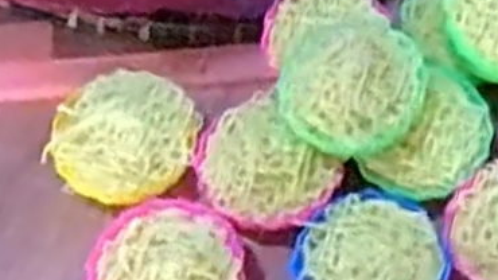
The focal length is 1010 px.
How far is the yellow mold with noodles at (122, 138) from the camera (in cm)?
44.7
